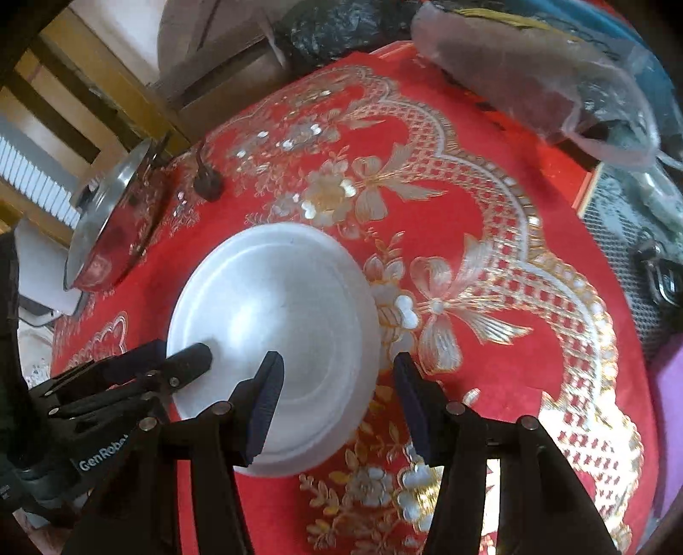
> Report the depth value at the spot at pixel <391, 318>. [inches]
About 6.0 in.
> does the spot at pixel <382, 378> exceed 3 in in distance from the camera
yes
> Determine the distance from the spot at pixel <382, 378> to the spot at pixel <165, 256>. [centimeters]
27.6 cm or so.
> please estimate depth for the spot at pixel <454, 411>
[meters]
Somewhere near 0.072 m.
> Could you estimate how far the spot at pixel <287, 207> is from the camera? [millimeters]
The depth is 214 mm.
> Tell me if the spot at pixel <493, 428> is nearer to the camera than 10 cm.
yes
